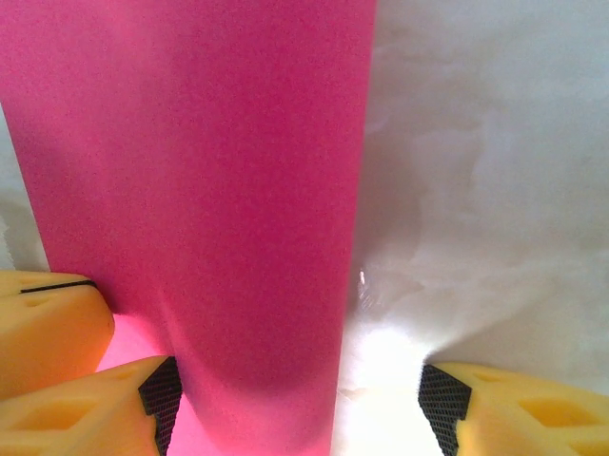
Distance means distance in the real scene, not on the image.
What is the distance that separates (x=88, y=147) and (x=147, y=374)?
0.169ft

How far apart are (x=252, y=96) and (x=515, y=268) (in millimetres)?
60

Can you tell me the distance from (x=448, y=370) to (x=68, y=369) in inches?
3.40

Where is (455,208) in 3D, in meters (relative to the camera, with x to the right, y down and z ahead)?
(0.029, -0.004, 0.071)

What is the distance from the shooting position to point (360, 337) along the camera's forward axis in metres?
0.089

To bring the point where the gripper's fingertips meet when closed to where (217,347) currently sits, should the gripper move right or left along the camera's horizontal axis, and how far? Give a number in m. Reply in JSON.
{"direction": "left", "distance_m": 0.023}

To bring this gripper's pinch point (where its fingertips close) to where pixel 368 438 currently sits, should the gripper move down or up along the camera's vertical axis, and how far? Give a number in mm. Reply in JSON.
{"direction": "down", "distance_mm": 22}

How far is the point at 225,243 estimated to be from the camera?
8.2 centimetres

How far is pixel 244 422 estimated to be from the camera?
0.346 ft

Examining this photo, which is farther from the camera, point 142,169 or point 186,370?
point 186,370

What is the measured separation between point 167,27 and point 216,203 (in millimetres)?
34

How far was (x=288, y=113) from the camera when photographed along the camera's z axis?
0.068m

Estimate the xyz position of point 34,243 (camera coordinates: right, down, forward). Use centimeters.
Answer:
(-7.4, 0.3, 10.2)

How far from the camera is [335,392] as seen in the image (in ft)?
0.324

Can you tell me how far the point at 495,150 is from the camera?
6.5 centimetres

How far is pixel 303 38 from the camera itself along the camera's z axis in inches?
2.45

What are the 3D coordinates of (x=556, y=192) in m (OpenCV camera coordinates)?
(0.044, -0.007, 0.065)

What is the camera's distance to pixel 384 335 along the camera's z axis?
0.286 feet

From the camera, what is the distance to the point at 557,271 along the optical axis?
0.234ft

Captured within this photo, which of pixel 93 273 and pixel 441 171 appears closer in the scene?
pixel 441 171

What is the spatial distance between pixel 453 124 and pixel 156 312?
0.271 ft

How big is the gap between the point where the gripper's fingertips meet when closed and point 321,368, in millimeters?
4

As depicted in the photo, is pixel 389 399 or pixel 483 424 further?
pixel 389 399

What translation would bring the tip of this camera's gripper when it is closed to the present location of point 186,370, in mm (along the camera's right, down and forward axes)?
(-33, 3, 10)

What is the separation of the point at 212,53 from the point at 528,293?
7.6 cm
